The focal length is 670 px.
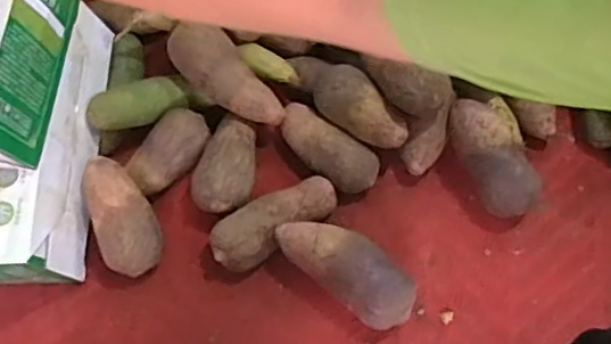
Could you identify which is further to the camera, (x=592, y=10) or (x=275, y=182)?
(x=275, y=182)

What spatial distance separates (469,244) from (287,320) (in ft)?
0.82

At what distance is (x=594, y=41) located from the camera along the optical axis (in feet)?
0.80

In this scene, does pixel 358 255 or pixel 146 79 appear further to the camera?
pixel 146 79

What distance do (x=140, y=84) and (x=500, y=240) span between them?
1.672ft

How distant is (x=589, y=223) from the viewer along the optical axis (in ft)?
2.74

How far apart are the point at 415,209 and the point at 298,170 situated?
16.4 centimetres

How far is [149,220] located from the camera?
0.84 metres

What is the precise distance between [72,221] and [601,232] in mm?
651

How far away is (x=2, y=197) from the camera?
2.504ft

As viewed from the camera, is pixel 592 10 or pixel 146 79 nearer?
pixel 592 10

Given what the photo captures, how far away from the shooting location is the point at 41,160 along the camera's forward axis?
767mm

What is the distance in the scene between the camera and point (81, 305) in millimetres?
857

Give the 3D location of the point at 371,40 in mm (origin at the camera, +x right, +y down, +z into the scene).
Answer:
(33, -66, 334)

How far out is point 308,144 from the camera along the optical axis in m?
0.87

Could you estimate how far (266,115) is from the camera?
881 millimetres

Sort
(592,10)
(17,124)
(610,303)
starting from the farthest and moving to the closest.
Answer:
(610,303) → (17,124) → (592,10)

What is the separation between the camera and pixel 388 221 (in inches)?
34.25

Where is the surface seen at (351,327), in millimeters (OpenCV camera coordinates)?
(56, 188, 820)

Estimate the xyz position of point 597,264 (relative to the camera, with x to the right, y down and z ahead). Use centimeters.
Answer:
(36.1, 11.4, 82.1)

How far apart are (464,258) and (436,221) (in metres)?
0.06

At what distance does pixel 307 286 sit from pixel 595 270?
1.165 feet

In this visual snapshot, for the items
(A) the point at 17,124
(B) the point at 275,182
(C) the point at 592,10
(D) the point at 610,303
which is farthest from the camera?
(B) the point at 275,182
